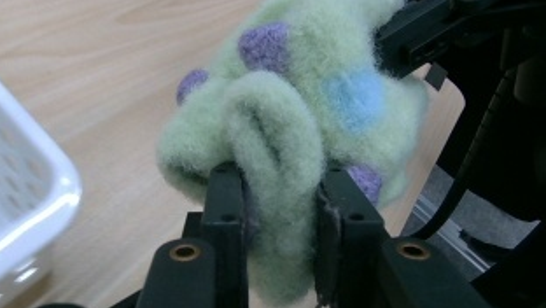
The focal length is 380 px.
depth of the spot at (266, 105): 8.2 centimetres.
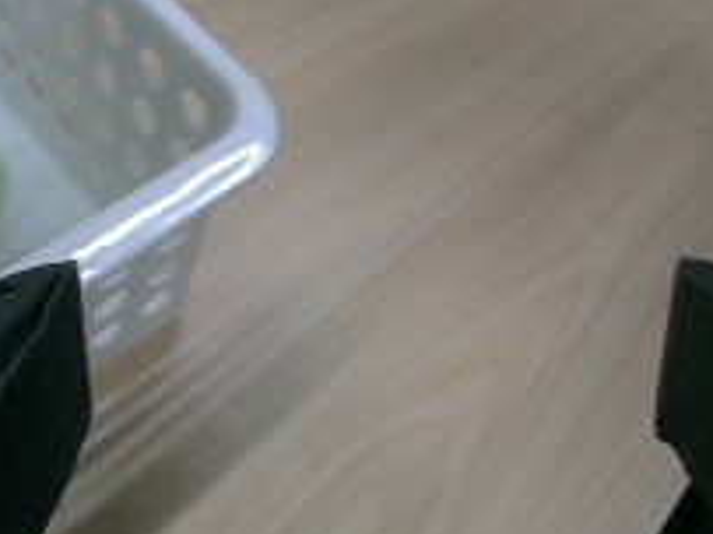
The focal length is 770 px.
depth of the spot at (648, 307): 27.0 centimetres.
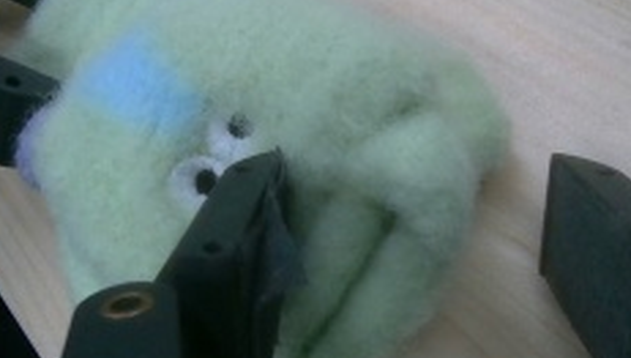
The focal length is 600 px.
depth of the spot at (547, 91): 12.3 centimetres.
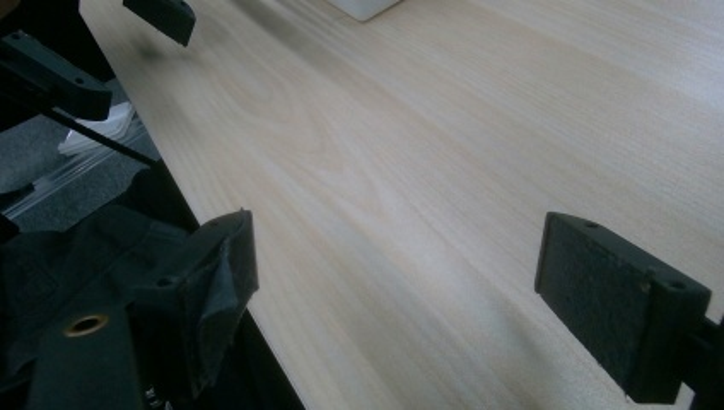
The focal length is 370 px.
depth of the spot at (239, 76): 22.0 centimetres.
